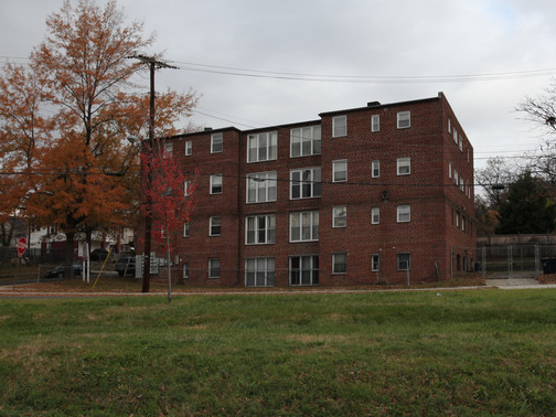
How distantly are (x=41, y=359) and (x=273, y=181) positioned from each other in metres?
29.1

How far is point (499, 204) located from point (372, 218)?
3221 cm

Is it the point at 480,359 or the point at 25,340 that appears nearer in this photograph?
the point at 480,359

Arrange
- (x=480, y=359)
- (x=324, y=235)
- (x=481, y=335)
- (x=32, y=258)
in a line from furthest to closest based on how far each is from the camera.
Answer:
(x=32, y=258)
(x=324, y=235)
(x=481, y=335)
(x=480, y=359)

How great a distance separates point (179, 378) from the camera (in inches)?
341

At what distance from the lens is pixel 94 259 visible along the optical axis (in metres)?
63.2

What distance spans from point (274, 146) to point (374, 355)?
99.9 feet

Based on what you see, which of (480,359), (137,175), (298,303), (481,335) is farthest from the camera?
(137,175)

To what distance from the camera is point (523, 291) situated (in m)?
18.2

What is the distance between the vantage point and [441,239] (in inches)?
1230

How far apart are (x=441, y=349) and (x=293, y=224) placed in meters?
28.2

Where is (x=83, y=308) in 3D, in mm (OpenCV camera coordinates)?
(-5545, 2844, 16712)

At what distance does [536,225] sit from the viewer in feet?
170

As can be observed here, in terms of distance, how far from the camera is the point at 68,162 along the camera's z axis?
34112 mm

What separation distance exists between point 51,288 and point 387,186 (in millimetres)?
19765

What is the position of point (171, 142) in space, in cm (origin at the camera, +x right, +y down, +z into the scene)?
(-743, -459, 4053)

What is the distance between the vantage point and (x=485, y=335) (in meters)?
10.3

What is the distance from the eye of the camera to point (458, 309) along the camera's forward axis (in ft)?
45.2

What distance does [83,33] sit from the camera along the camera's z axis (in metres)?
36.7

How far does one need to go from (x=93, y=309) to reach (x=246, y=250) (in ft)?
74.4

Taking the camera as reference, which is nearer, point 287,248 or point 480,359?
point 480,359

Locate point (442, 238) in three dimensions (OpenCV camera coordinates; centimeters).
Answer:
(903, 166, 3125)
